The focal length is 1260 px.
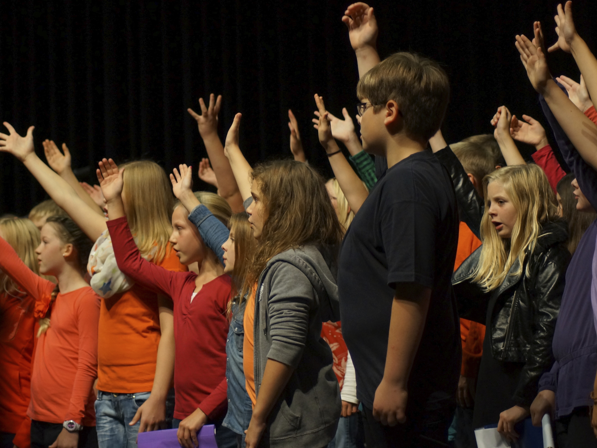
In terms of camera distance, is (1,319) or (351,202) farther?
(1,319)

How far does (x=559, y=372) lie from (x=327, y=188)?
271 centimetres

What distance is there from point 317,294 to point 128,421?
1619 mm

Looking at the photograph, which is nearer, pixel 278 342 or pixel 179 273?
pixel 278 342

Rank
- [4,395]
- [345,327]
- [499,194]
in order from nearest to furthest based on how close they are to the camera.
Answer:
[345,327] → [499,194] → [4,395]

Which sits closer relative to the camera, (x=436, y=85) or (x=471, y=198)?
(x=436, y=85)

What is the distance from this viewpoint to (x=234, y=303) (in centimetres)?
410

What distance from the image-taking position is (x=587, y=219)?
12.9 feet

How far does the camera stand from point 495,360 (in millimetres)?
3981

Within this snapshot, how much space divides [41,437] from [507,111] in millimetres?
2275

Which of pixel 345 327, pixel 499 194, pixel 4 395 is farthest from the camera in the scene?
pixel 4 395

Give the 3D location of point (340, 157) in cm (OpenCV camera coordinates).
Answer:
(14, -23, 438)

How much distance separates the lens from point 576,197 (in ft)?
12.4

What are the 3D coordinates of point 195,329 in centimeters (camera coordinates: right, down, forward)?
(-36, 37, 442)

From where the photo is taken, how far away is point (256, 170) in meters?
3.80

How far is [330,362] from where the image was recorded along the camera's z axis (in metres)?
3.48

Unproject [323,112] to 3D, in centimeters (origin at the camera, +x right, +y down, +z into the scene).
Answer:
(9, -40, 453)

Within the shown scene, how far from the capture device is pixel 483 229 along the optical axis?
4.39 meters

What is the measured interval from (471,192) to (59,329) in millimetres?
1859

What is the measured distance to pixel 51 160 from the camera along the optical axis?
6.49 m

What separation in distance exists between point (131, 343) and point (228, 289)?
0.63m

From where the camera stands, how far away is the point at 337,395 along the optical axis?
3420 mm

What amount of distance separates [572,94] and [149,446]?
1.91 m
